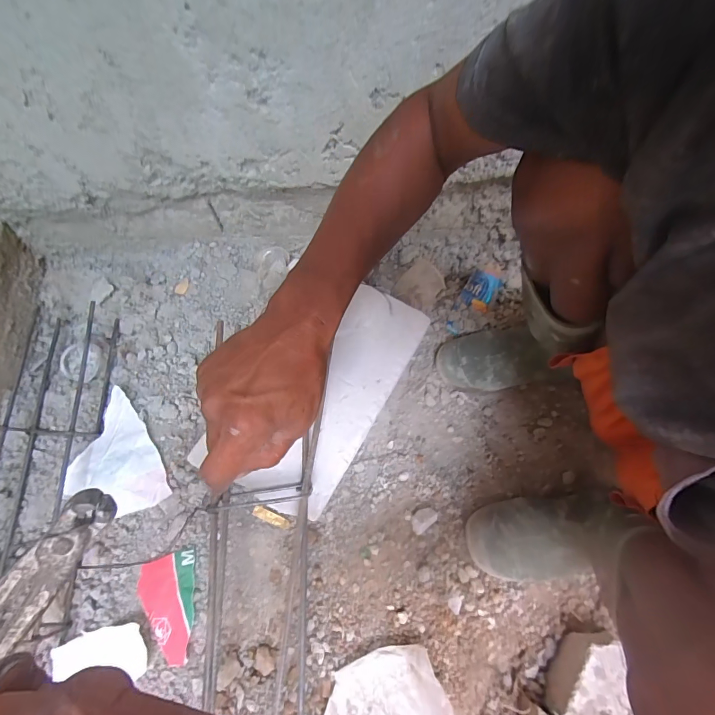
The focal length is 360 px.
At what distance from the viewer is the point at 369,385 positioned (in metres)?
0.55

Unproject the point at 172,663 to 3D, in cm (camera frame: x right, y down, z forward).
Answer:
(-24.6, 40.6, 47.8)

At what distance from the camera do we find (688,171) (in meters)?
0.16

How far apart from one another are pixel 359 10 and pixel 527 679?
0.81m

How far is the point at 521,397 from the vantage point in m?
0.60

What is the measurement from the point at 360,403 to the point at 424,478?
15.7 cm

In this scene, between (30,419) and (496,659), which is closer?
(496,659)

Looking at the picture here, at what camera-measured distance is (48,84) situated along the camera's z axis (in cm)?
39.3

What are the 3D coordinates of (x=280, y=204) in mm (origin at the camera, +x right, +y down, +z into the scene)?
(-130, -259, 608)

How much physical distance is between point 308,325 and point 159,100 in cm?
37.8

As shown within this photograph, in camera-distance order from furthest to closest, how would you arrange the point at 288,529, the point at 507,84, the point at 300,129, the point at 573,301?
1. the point at 288,529
2. the point at 300,129
3. the point at 573,301
4. the point at 507,84

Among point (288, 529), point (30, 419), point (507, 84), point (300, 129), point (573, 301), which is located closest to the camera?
point (507, 84)

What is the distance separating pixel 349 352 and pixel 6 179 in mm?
528

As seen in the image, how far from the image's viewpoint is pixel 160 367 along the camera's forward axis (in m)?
0.62

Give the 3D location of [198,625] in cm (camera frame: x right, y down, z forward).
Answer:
(-21.6, 36.4, 49.0)

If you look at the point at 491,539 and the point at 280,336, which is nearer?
the point at 280,336

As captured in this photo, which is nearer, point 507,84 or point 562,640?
point 507,84

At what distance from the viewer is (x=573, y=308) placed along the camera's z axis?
0.32m

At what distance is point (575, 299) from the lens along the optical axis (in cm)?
30.3

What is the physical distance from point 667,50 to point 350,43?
1.073 ft

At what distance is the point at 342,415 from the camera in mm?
524

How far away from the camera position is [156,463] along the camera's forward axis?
1.808 feet

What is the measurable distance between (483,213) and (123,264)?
0.68m
